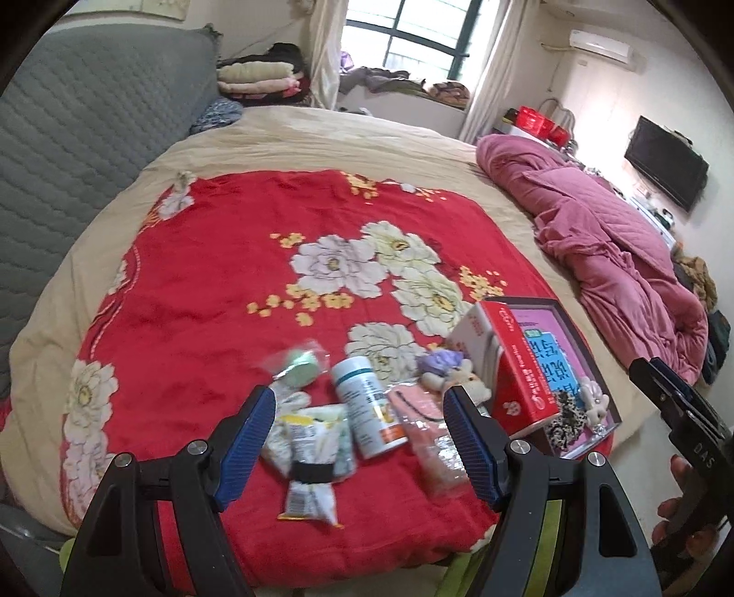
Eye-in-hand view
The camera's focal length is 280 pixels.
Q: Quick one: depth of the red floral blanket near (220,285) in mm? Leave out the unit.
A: 384
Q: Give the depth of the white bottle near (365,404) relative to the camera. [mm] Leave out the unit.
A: 281
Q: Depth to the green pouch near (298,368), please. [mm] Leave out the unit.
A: 287
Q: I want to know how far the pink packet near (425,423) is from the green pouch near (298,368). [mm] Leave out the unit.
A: 148
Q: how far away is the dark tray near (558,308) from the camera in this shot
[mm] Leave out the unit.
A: 502
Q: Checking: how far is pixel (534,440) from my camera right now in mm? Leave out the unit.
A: 311
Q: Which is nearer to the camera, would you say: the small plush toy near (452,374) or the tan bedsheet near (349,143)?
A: small plush toy
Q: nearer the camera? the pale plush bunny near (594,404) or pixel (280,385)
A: pixel (280,385)
